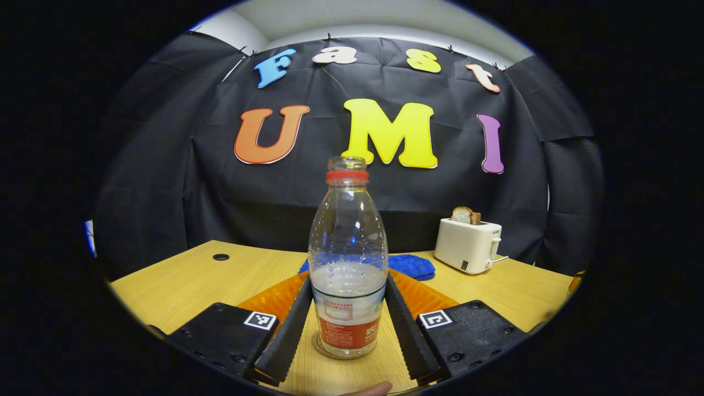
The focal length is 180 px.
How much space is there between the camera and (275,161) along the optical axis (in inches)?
21.58

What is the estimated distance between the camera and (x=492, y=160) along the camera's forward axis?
52.8cm

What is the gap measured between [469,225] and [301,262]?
1.668 ft

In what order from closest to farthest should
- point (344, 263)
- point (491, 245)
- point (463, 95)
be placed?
point (344, 263) < point (491, 245) < point (463, 95)

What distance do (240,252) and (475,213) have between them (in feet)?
2.512

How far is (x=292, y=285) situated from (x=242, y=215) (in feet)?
1.802

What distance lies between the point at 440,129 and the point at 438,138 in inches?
1.96

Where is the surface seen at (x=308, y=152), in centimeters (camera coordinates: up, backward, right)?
(18.2, -55.5, -14.3)

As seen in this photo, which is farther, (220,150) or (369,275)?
(220,150)

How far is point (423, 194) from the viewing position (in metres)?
0.557

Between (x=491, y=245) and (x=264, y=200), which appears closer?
(x=491, y=245)

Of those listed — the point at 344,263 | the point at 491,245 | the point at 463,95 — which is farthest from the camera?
the point at 463,95

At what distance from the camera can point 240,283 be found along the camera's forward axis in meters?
0.288

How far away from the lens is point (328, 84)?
1.863ft

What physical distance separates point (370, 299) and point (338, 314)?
0.028m

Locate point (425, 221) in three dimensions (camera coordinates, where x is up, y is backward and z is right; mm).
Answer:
(-86, -565, 259)

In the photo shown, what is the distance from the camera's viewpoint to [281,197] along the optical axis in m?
0.547

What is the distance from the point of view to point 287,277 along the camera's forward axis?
0.369 m

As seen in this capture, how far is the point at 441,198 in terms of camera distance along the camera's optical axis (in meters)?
0.552

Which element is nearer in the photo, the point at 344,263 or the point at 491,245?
the point at 344,263

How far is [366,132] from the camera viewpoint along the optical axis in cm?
55.6

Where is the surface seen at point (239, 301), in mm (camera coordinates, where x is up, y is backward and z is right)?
(-217, -224, -211)

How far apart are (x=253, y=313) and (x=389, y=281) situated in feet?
0.330
